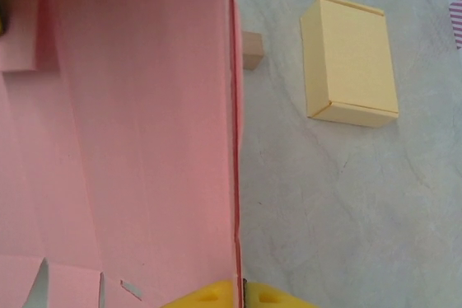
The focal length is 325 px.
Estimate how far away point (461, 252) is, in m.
0.438
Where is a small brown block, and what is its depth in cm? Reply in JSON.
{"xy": [252, 49], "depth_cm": 36.3}
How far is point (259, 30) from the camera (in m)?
0.410
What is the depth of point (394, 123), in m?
0.451
